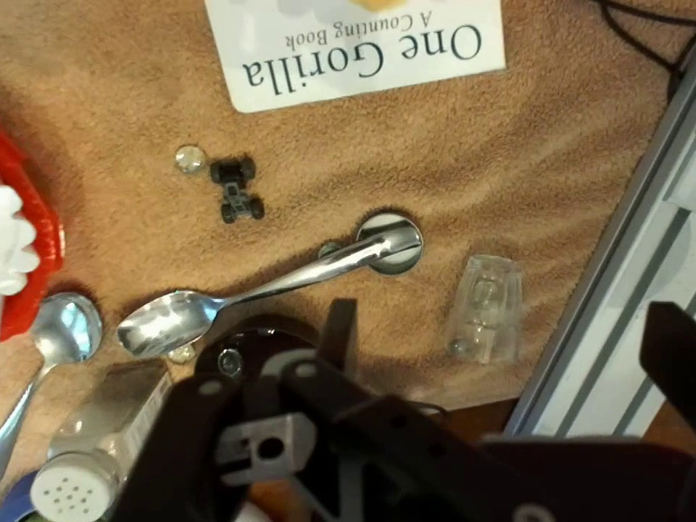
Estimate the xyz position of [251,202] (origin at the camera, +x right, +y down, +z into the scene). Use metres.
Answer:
(-0.059, -0.036, 0.339)

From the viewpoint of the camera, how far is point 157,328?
0.365 meters

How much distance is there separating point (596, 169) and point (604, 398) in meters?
0.155

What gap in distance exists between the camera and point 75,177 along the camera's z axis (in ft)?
1.122

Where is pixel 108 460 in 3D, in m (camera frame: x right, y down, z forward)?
(-0.131, 0.111, 0.308)

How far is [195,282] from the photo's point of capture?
36.5cm

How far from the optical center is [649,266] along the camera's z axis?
1.034ft

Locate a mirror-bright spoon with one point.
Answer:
(165, 322)

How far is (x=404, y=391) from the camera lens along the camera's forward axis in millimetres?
392

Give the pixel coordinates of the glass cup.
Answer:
[487, 312]

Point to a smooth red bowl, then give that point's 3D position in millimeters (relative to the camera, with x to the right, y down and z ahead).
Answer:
(46, 239), at (-159, -11, 299)

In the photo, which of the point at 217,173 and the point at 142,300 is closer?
the point at 217,173

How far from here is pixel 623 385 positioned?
0.345 m

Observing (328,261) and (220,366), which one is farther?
(220,366)

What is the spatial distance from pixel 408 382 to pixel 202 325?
151 millimetres

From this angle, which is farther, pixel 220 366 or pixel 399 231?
pixel 220 366

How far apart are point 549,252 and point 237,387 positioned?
29.0 centimetres

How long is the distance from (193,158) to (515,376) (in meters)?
0.270

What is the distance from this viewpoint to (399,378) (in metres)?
0.390

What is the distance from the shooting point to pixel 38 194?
299 mm
